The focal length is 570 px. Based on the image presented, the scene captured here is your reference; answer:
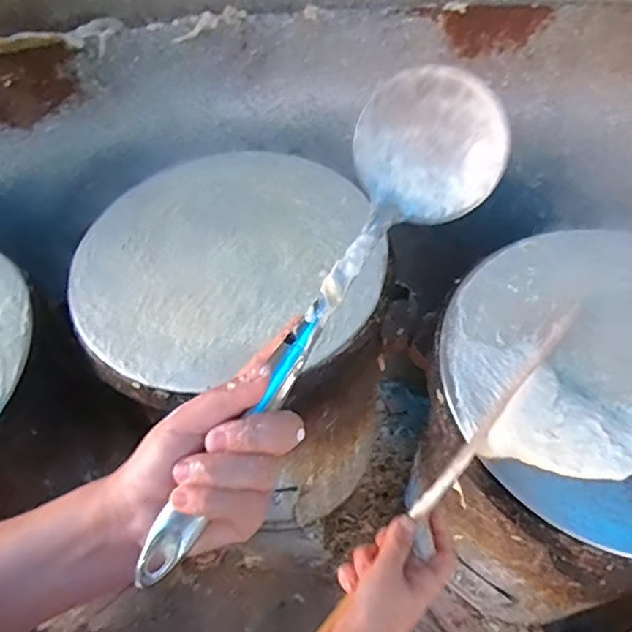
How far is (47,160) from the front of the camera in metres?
0.851

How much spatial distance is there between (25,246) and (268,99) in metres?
0.451

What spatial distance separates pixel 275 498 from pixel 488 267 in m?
0.444

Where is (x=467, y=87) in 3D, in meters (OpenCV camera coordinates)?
(0.092, -0.139, 0.349)

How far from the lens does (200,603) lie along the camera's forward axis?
1.281 metres

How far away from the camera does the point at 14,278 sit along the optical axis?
0.675 metres

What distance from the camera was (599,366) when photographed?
1.955ft

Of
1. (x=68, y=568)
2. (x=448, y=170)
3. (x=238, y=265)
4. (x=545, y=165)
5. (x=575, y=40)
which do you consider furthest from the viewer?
(x=545, y=165)

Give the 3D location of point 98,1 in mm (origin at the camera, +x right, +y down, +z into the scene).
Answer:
(-361, -521, 952)

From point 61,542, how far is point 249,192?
0.525m

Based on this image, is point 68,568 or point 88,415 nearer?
point 68,568

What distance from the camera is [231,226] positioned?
0.711 meters

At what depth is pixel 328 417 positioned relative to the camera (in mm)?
720

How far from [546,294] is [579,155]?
40.0 cm

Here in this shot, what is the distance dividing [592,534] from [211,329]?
0.422 m

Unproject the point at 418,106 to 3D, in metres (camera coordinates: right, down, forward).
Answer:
(0.066, -0.134, 0.366)

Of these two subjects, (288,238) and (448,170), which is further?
(288,238)

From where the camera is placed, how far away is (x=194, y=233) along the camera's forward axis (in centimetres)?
70.7

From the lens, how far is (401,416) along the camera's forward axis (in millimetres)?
1468

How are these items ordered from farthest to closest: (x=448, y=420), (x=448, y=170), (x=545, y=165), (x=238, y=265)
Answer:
(x=545, y=165)
(x=238, y=265)
(x=448, y=420)
(x=448, y=170)

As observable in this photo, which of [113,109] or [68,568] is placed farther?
[113,109]

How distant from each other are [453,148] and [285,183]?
40.1 cm

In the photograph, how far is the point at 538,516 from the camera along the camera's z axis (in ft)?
1.724
